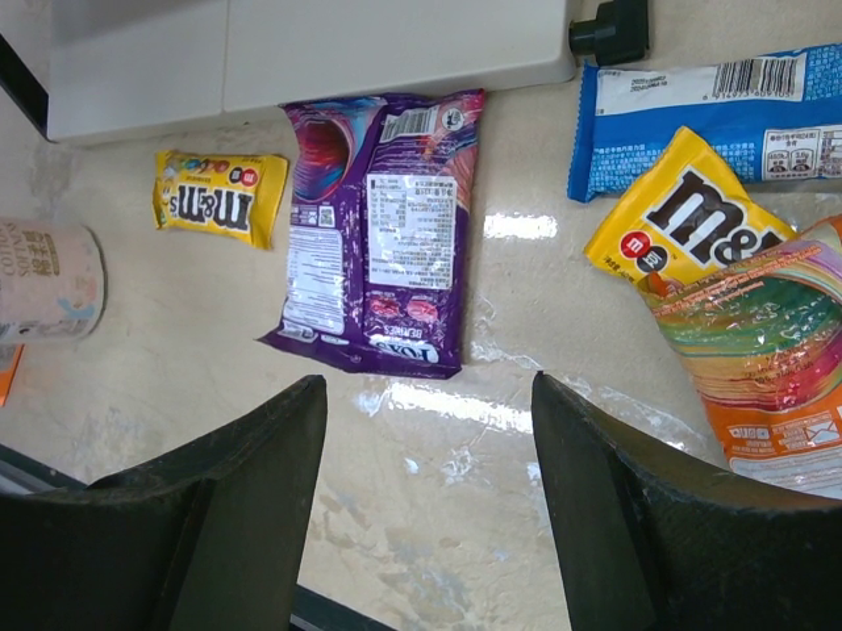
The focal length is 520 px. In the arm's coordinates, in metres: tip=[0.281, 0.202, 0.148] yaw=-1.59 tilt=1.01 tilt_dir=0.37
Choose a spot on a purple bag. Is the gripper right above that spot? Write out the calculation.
Purple bag: at (384, 170)
Where the gripper would land: (563, 364)
Gap right in the image ≈ -0.084 m
Gap up in the image ≈ 0.101 m
Image right, in the arm's axes = (cos(yaw), sin(yaw)) = (cos(-1.59), sin(-1.59)) = (-0.019, -1.000)
Image up, in the arm's axes = (-sin(yaw), cos(yaw)) = (1.000, -0.019)
Move = gap right × image right + gap up × image up = -0.084 × (-0.019, -1.000) + 0.101 × (1.000, -0.019) = (0.103, 0.082) m
Target = tip + move = (0.281, 0.202) + (0.103, 0.082) = (0.384, 0.284) m
Length of the move = √(0.103² + 0.082²) = 0.132 m
Lined up (within 0.02 m)? 0.132 ≥ 0.02, so no
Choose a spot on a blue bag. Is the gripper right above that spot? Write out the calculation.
Blue bag: at (767, 111)
Where the gripper would land: (563, 364)
Gap right in the image ≈ 0.089 m
Gap up in the image ≈ 0.100 m
Image right, in the arm's axes = (cos(yaw), sin(yaw)) = (cos(-1.59), sin(-1.59)) = (-0.019, -1.000)
Image up, in the arm's axes = (-sin(yaw), cos(yaw)) = (1.000, -0.019)
Move = gap right × image right + gap up × image up = 0.089 × (-0.019, -1.000) + 0.100 × (1.000, -0.019) = (0.098, -0.091) m
Target = tip + move = (0.281, 0.202) + (0.098, -0.091) = (0.379, 0.111) m
Length of the move = √(0.098² + (-0.091)²) = 0.134 m
Lined up (within 0.02 m)? 0.134 ≥ 0.02, so no
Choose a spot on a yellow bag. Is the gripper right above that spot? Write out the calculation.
Yellow bag: at (208, 193)
Where the gripper would land: (563, 364)
Gap right in the image ≈ -0.239 m
Gap up in the image ≈ 0.111 m
Image right, in the arm's axes = (cos(yaw), sin(yaw)) = (cos(-1.59), sin(-1.59)) = (-0.019, -1.000)
Image up, in the arm's axes = (-sin(yaw), cos(yaw)) = (1.000, -0.019)
Move = gap right × image right + gap up × image up = -0.239 × (-0.019, -1.000) + 0.111 × (1.000, -0.019) = (0.116, 0.237) m
Target = tip + move = (0.281, 0.202) + (0.116, 0.237) = (0.397, 0.439) m
Length of the move = √(0.116² + 0.237²) = 0.264 m
Lined up (within 0.02 m)? 0.264 ≥ 0.02, so no
